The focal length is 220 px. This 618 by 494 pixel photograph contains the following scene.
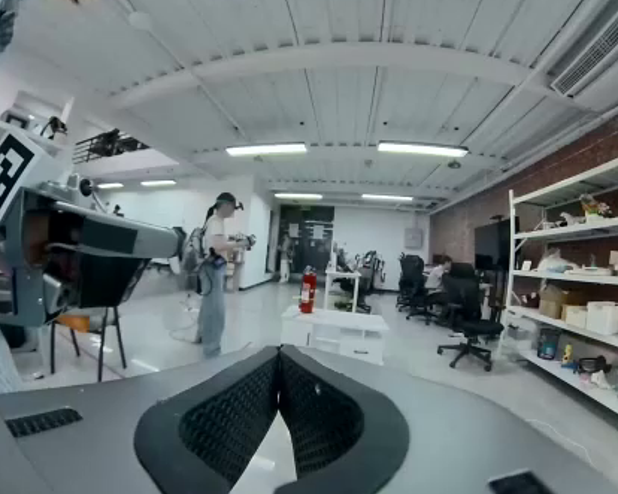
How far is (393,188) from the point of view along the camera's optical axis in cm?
527.2

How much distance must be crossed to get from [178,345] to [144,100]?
2.85 m

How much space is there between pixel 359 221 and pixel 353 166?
1.47 m

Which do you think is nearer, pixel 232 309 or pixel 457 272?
pixel 457 272

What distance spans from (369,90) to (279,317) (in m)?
3.25

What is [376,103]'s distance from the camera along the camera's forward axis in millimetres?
2436

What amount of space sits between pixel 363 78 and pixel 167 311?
3800 mm

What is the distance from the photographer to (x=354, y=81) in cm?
209.2

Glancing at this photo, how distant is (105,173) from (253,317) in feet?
17.42

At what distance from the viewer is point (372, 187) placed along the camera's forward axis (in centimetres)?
530.2

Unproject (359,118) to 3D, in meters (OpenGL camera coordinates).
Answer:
(0.700, 1.704, -2.777)

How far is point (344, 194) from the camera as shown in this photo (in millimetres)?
5412

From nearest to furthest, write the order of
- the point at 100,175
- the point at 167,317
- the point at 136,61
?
the point at 136,61
the point at 167,317
the point at 100,175

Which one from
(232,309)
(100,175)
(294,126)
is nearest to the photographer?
(294,126)

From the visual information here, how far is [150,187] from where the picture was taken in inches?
199.15

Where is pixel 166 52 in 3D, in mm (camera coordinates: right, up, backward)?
(-1361, 1954, -1545)

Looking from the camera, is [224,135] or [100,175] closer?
[224,135]

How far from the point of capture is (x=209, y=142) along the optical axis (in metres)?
3.48

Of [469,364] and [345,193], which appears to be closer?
[469,364]

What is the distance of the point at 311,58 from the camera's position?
164.5 centimetres

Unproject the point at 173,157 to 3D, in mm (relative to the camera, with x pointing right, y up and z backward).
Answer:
(-2454, 1663, -3530)

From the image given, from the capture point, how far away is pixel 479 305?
2.40 m

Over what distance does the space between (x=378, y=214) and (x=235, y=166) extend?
353.6 centimetres
